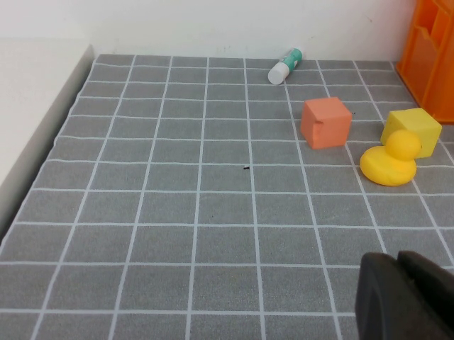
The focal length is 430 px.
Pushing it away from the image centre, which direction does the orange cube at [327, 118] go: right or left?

right

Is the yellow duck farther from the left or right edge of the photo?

left

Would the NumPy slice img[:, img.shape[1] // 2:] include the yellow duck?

yes

